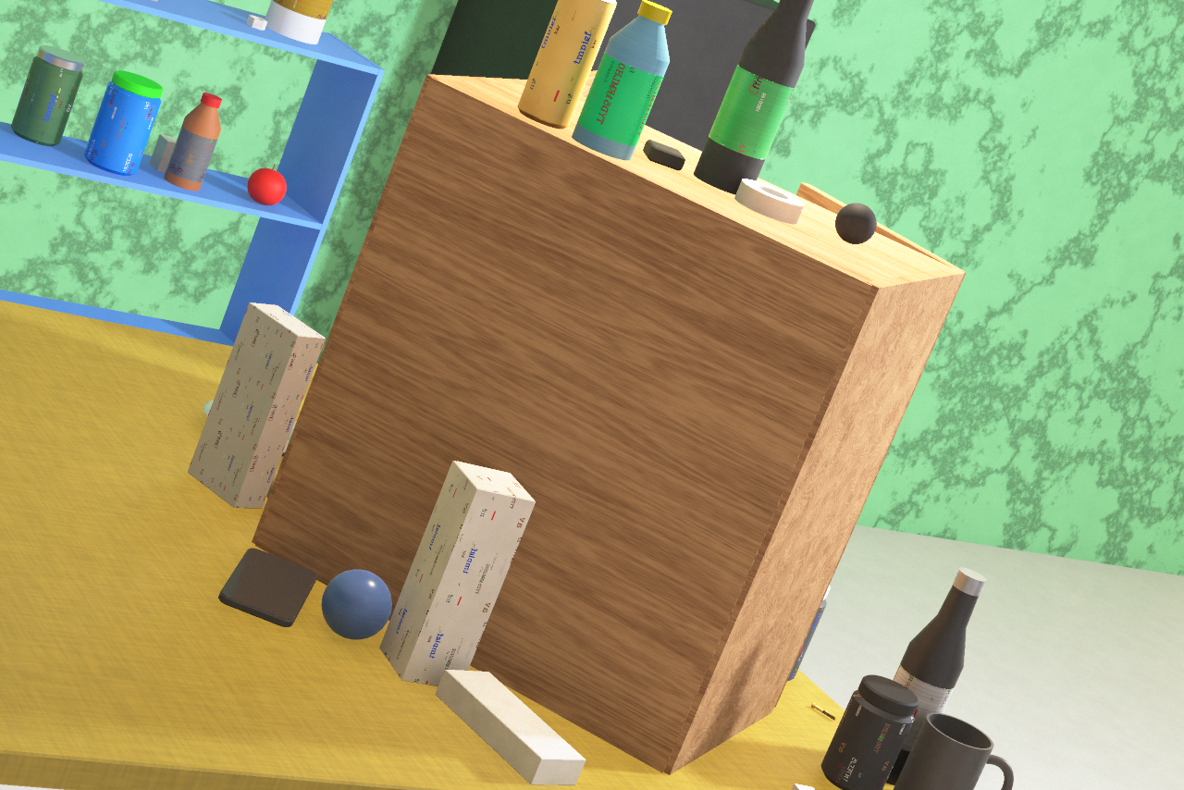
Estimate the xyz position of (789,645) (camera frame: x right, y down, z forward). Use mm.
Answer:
(202, 256, 2627)

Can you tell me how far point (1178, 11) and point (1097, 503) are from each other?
1435 mm

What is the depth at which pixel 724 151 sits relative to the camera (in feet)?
8.128

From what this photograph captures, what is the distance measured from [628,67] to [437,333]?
31.7 cm

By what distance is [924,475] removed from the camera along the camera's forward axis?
6728mm

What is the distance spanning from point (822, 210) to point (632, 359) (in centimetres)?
32.4

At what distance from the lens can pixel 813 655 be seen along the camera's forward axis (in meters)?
5.535

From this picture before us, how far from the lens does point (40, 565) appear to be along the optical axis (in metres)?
2.328

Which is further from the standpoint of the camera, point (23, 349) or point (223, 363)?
point (223, 363)

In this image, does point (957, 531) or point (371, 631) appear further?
point (957, 531)

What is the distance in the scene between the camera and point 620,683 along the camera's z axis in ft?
7.990

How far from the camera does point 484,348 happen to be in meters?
2.460

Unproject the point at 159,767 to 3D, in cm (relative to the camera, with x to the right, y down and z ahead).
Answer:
(-34.4, 29.6, 204.6)

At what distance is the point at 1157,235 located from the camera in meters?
6.820

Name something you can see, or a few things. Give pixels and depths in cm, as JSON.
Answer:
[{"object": "bottle", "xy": [625, 85], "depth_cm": 240.2}, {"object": "plug", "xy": [663, 154], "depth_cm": 248.5}]

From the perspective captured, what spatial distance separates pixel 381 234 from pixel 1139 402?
489.1 centimetres

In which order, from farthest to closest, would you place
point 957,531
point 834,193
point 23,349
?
point 957,531, point 834,193, point 23,349

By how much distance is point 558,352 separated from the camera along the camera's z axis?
7.973ft
